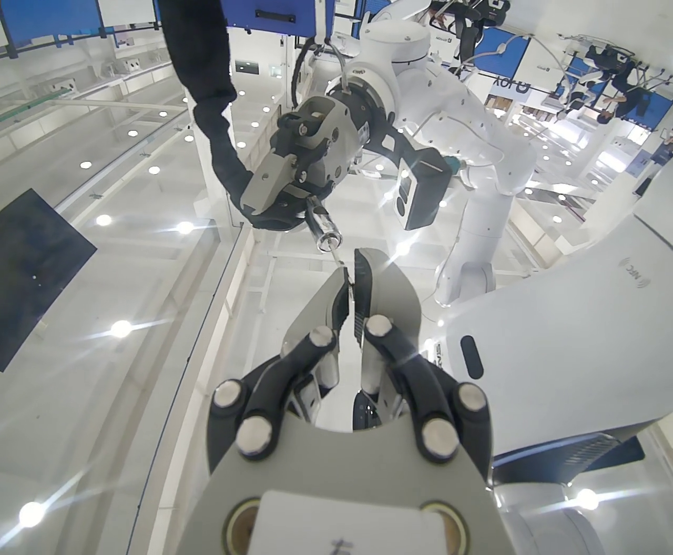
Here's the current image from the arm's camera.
<question>Need depth of the spot at pixel (78, 445) from the camera. Answer in m.</question>
<answer>approx. 2.8 meters</answer>
<question>Camera-to-spot at pixel (568, 358) range in m?</question>
<answer>approx. 0.3 meters</answer>
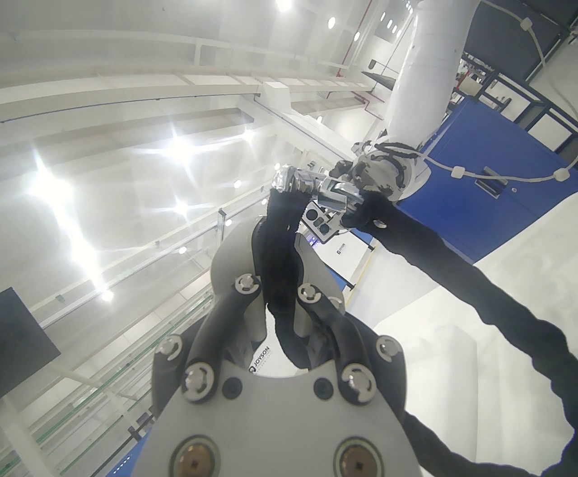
<question>Need depth of the spot at pixel (223, 174) from the camera. Answer in m.</question>
<answer>approx. 4.5 meters</answer>
<question>Camera-to-spot at pixel (111, 383) range in m?</question>
<answer>approx. 4.1 meters</answer>
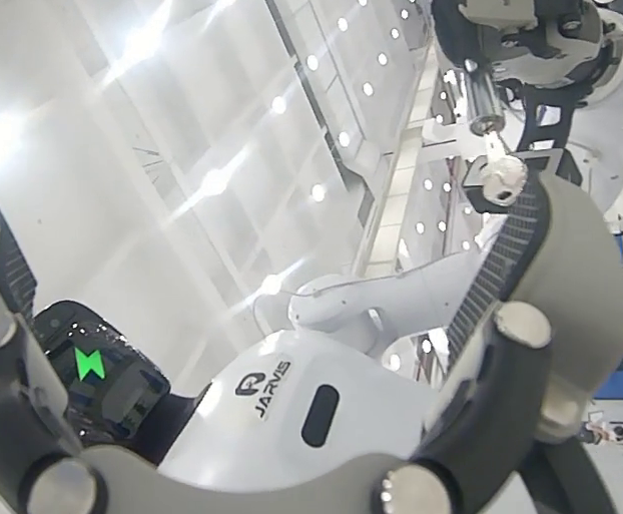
<question>Need depth of the spot at pixel (389, 221) from the camera. Answer in m.</question>
<answer>approx. 6.2 meters</answer>
<question>Camera-to-spot at pixel (34, 170) range in m?</question>
<answer>approx. 3.2 meters</answer>
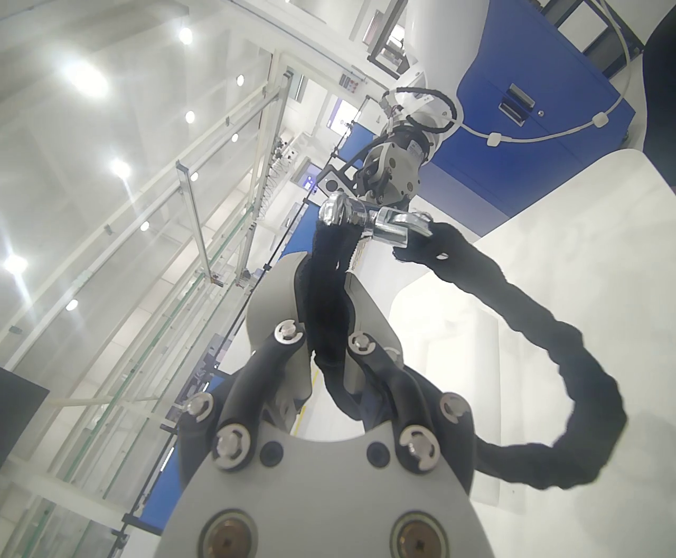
<question>Need depth of the spot at pixel (245, 24) from the camera. Answer in m.</question>
<answer>approx. 3.5 meters</answer>
<question>Camera-to-spot at pixel (113, 159) range in m?</question>
<answer>approx. 3.1 meters</answer>
